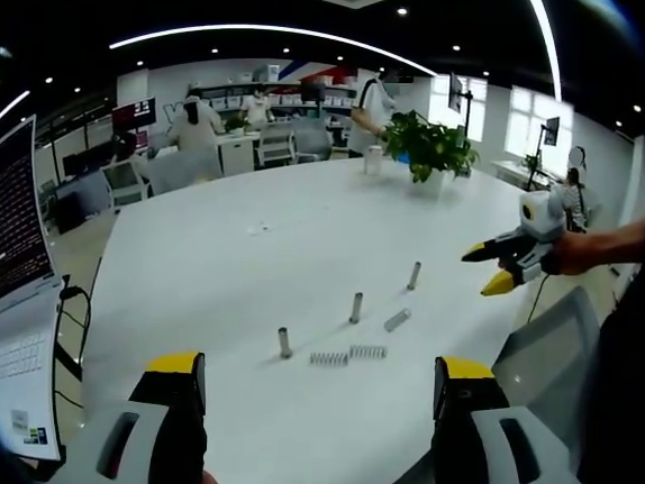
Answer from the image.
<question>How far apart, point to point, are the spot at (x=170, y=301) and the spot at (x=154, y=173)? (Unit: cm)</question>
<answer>about 92.7 cm</answer>
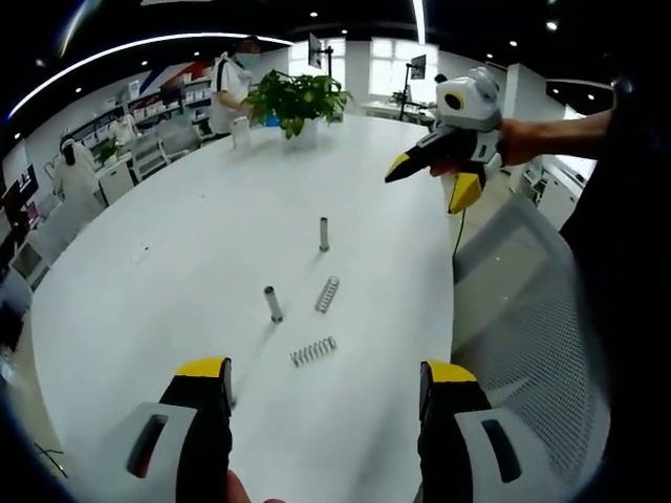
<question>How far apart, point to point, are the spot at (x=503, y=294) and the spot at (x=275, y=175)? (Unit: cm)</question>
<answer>about 60.3 cm</answer>
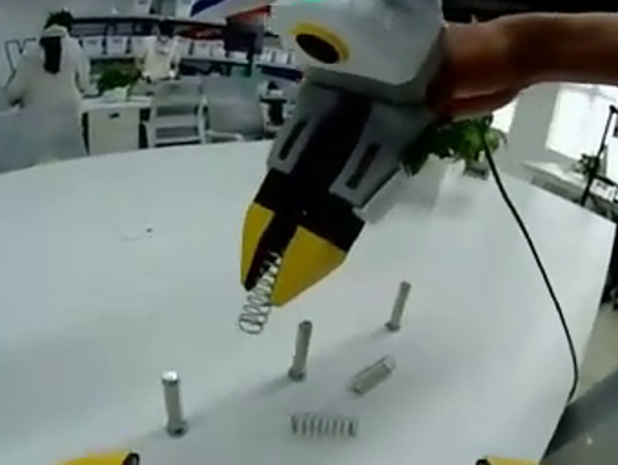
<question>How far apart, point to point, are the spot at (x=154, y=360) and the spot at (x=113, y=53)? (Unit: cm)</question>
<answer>about 566.2 cm</answer>
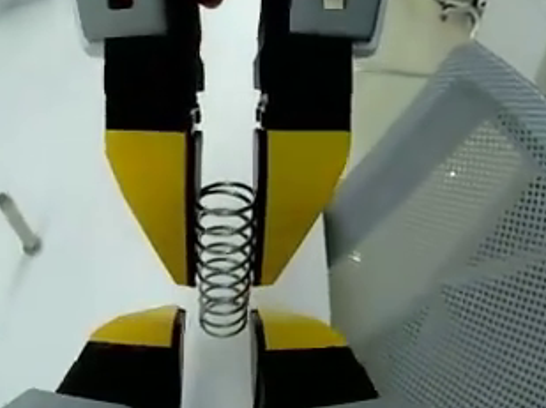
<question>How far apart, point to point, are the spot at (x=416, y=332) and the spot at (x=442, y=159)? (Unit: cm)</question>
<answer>about 12.5 cm</answer>
